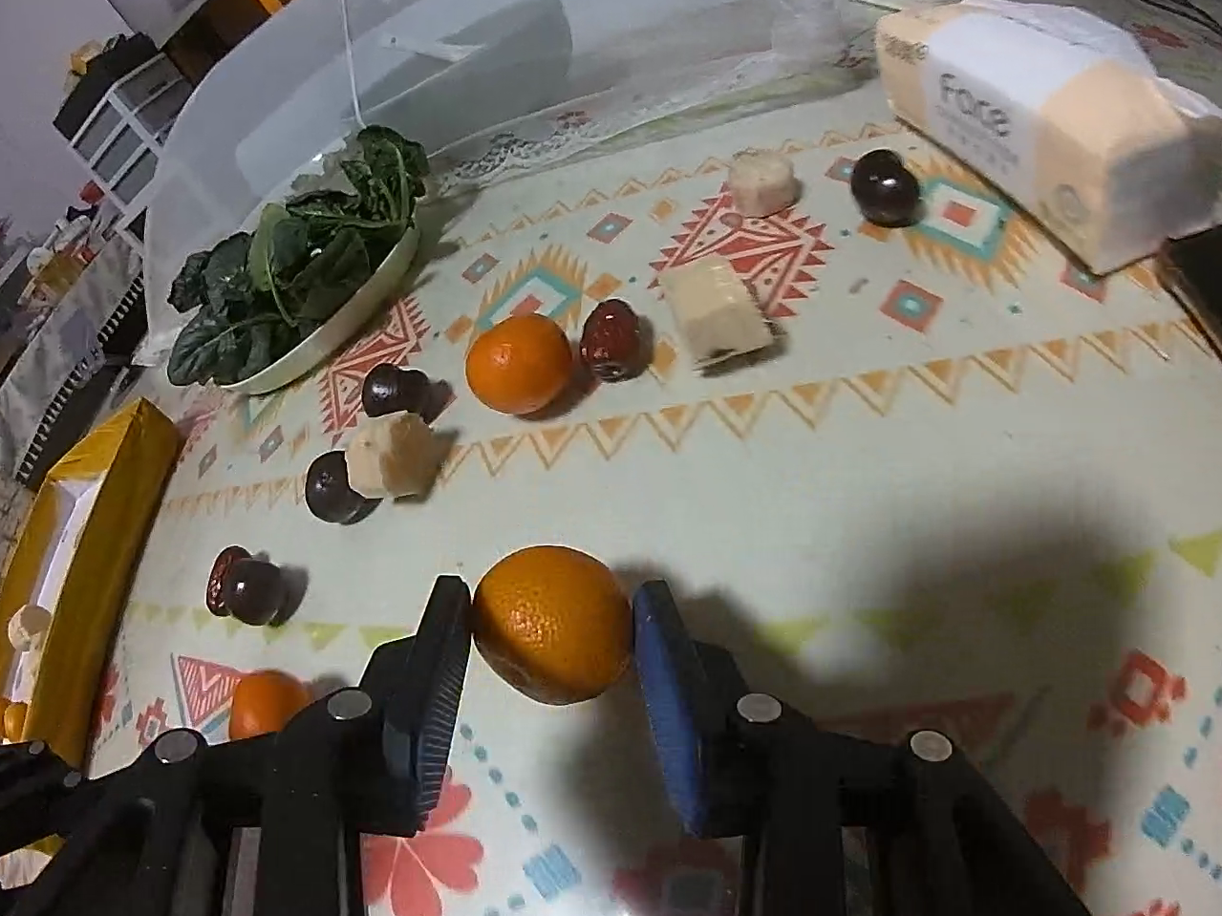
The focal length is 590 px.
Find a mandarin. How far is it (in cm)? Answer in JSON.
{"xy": [551, 625], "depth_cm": 10.9}
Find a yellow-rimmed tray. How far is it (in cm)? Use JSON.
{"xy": [107, 491], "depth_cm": 29.0}
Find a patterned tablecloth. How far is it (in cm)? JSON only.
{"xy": [890, 453], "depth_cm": 13.7}
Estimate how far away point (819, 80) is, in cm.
24.7
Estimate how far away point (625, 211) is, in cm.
26.1
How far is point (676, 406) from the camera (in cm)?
18.0
